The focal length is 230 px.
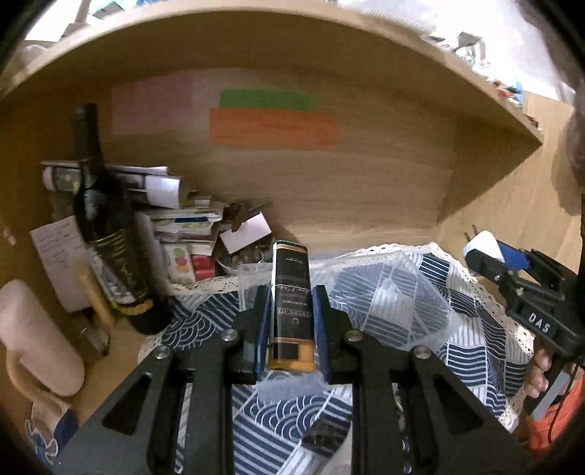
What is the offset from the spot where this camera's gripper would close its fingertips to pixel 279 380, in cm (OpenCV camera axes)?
(-1.1, 8.4, 2.5)

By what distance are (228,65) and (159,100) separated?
0.116 meters

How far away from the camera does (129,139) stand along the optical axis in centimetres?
26.9

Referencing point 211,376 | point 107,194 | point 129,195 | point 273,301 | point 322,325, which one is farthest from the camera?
point 129,195

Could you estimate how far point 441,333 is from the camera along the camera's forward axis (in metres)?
0.199

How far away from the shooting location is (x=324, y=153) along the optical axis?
0.357 metres

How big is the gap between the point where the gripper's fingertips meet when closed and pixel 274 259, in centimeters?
2.3

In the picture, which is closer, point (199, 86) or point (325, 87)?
point (199, 86)

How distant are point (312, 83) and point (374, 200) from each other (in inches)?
9.94

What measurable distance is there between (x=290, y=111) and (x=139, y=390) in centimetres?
35.9

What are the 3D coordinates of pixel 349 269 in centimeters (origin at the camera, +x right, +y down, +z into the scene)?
(10.4, 6.0, 39.7)

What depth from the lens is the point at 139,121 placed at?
25.9cm

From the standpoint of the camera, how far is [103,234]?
6.32 inches

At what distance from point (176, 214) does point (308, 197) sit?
226 millimetres

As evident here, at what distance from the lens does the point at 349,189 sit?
40.3 cm

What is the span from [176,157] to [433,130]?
0.486m

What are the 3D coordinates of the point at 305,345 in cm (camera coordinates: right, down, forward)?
(0.6, 5.0, 9.3)

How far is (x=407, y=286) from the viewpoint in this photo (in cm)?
36.0

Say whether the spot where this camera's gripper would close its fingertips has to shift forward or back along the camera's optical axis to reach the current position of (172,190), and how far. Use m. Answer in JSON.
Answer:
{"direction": "forward", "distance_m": 0.092}

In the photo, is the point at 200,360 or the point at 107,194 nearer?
the point at 200,360

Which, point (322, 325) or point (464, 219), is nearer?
point (322, 325)

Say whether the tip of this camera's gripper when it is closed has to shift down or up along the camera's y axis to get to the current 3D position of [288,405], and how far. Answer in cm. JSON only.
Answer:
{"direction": "down", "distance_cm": 14.6}

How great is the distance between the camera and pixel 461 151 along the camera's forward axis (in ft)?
1.246

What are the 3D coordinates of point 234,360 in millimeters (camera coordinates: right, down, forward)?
(-20, 44, 68)

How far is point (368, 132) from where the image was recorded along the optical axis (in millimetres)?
347

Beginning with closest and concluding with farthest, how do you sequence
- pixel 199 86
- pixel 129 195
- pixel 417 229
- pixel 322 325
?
1. pixel 322 325
2. pixel 129 195
3. pixel 199 86
4. pixel 417 229

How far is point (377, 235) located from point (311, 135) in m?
0.263
